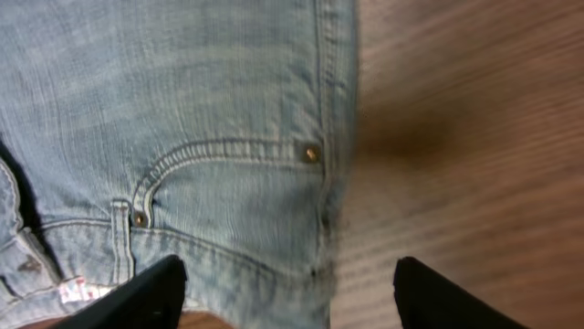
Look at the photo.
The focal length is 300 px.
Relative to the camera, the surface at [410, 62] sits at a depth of thirteen centimetres.
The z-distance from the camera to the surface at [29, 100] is eighteen centimetres.
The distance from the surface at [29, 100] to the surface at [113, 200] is eight centimetres.
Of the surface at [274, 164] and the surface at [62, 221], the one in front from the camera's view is the surface at [274, 164].
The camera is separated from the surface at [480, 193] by fourteen centimetres.
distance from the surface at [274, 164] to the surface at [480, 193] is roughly ten centimetres
